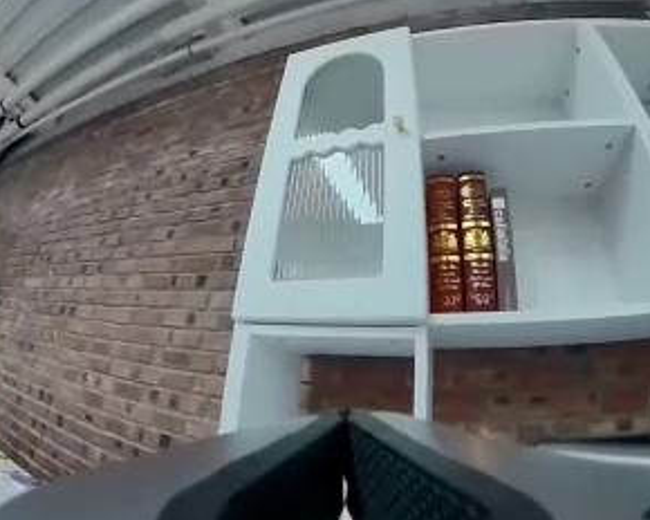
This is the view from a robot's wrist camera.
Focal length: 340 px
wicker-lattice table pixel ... can't see any wicker-lattice table
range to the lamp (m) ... not visible
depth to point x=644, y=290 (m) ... 0.444
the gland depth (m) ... can't see any gland
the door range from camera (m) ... 0.556
